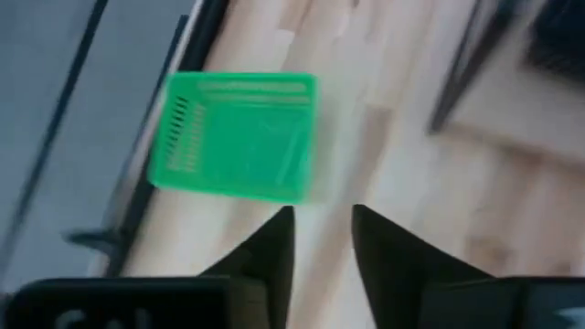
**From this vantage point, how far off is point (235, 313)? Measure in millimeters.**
That's 37 mm.

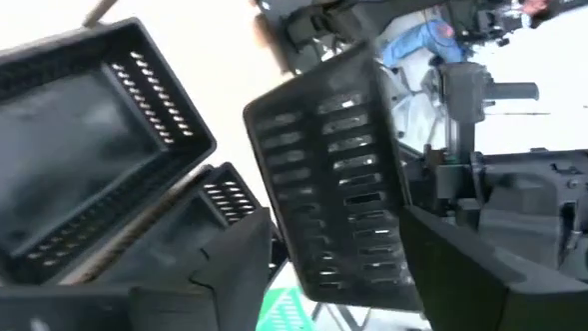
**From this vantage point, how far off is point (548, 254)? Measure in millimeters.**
That's 154 mm.

